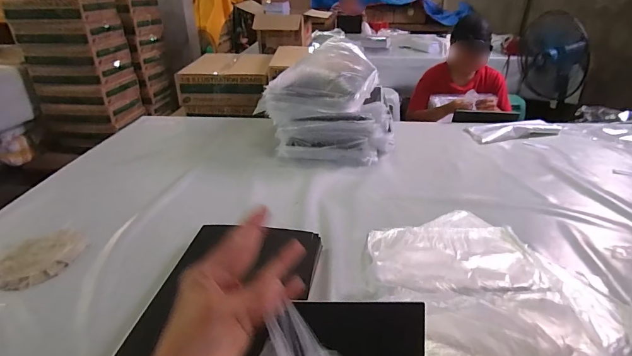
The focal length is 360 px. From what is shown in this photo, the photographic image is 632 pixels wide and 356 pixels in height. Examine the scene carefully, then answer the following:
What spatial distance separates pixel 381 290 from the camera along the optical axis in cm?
66.3

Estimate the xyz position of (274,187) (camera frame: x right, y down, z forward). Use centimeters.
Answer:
(-12.2, 2.8, 104.3)

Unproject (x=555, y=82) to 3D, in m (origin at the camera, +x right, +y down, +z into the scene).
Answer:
(1.460, -0.581, 2.185)

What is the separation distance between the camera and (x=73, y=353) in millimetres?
606

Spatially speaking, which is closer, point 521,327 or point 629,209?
point 521,327

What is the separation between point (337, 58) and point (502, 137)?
692mm

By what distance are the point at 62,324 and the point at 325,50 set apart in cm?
109.8

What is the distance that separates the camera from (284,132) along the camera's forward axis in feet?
3.992

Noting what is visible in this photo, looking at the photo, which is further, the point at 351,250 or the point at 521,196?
the point at 521,196

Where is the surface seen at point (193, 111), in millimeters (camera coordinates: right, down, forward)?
(-592, -321, 1733)

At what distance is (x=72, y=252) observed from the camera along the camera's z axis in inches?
31.43

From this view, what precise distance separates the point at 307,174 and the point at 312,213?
222 millimetres

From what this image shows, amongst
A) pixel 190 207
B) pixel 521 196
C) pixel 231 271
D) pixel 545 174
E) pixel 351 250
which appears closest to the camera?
pixel 231 271

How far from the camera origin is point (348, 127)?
1.155 metres

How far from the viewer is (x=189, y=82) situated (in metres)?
1.638

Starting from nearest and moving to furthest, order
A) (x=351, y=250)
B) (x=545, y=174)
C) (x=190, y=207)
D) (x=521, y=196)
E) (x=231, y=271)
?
(x=231, y=271), (x=351, y=250), (x=190, y=207), (x=521, y=196), (x=545, y=174)

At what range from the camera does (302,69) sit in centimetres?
123.3

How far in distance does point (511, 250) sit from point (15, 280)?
102.4 cm

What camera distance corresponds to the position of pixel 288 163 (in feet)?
3.881

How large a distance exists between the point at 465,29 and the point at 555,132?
2.106 ft

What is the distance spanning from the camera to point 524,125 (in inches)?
54.63

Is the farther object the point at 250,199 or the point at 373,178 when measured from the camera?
the point at 373,178

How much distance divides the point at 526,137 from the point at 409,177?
0.585 metres
